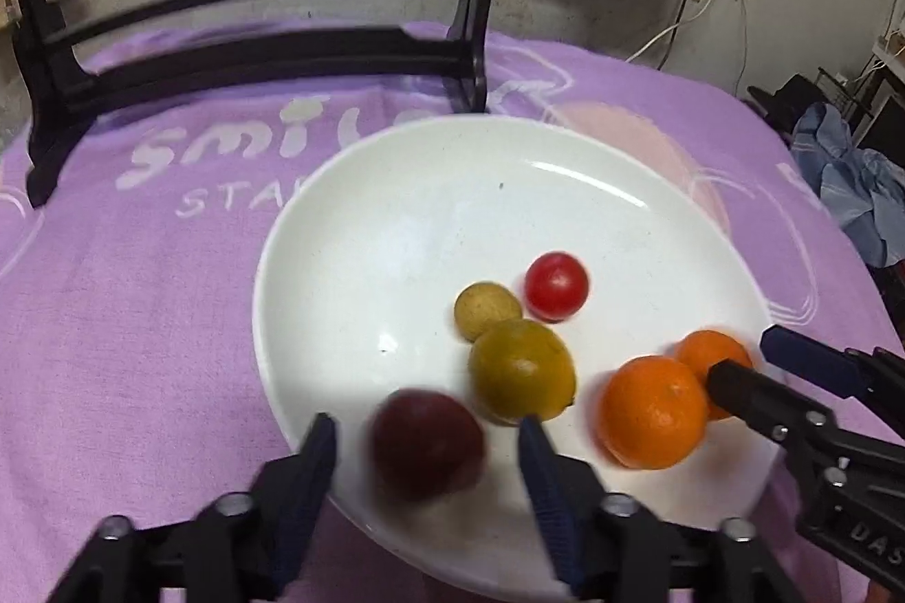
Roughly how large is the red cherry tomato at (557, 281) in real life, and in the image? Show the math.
Actual span: about 3.2 cm
Opposite edges: (557, 251), (557, 323)
Span in pixels = 323 - 251 = 72 px
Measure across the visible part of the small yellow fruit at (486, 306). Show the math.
Actual span: about 2.6 cm
Opposite edges: (454, 323), (512, 293)
Span in pixels = sqrt((512 - 454)^2 + (323 - 293)^2) = 65 px
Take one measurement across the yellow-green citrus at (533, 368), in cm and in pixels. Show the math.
Actual span: about 3.8 cm
Opposite edges: (470, 377), (574, 363)
Span in pixels = sqrt((574 - 470)^2 + (377 - 363)^2) = 105 px
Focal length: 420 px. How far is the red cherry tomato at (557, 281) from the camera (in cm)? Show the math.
Depth = focal length * actual span / span in pixels = 420 * 3.2 / 72 = 18.7 cm
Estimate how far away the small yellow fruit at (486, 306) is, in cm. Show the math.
Depth = focal length * actual span / span in pixels = 420 * 2.6 / 65 = 16.8 cm
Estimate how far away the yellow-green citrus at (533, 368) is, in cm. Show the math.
Depth = focal length * actual span / span in pixels = 420 * 3.8 / 105 = 15.2 cm
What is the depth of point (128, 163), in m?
0.23
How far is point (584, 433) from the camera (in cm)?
16.4
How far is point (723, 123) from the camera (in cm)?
33.8
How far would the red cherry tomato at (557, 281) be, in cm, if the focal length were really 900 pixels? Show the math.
Depth = focal length * actual span / span in pixels = 900 * 3.2 / 72 = 40.0 cm
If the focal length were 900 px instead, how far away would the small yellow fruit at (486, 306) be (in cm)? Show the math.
Depth = focal length * actual span / span in pixels = 900 * 2.6 / 65 = 36.0 cm
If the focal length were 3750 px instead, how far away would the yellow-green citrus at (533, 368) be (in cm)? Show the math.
Depth = focal length * actual span / span in pixels = 3750 * 3.8 / 105 = 135.7 cm
